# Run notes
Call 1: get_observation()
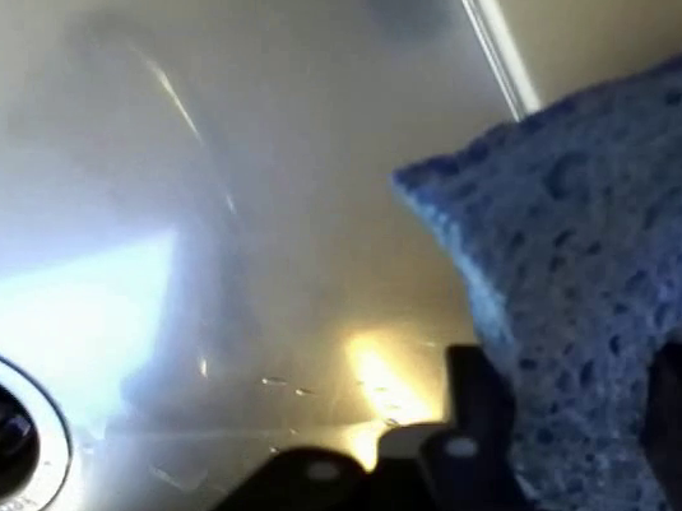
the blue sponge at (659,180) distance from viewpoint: 0.15 metres
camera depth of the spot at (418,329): 0.38 metres
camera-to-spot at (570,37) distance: 0.15 metres
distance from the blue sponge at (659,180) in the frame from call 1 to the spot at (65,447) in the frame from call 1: 0.32 metres
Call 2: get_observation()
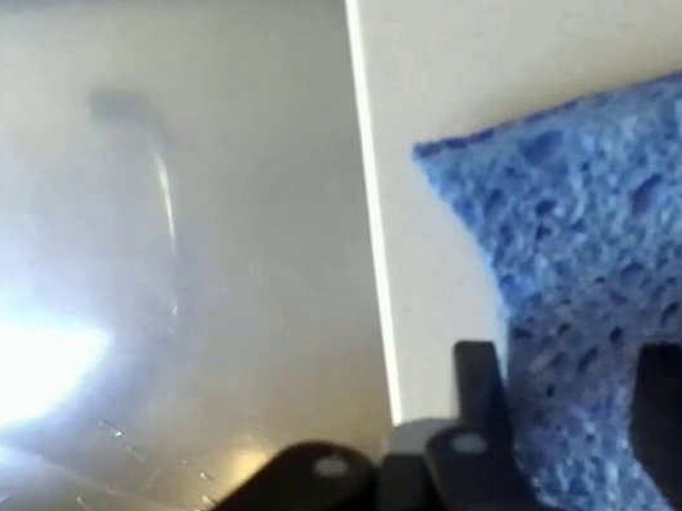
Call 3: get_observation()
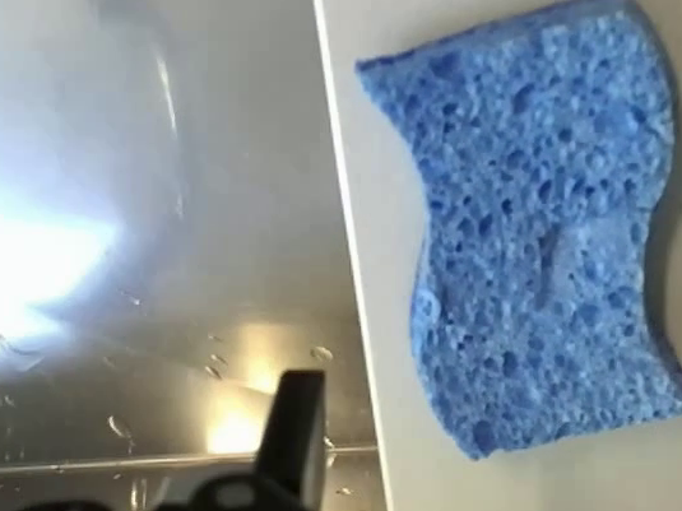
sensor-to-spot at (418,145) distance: 0.22 metres
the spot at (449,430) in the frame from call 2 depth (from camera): 0.13 metres
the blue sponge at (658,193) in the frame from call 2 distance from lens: 0.16 metres
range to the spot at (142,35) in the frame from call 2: 0.34 metres
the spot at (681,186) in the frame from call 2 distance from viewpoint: 0.15 metres
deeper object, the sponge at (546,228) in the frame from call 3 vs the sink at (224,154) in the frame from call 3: the sink
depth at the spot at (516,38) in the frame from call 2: 0.16 metres
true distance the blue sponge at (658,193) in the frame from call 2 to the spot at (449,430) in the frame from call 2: 0.06 metres
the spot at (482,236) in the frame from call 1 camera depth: 0.15 metres
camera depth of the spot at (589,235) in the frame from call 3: 0.23 metres
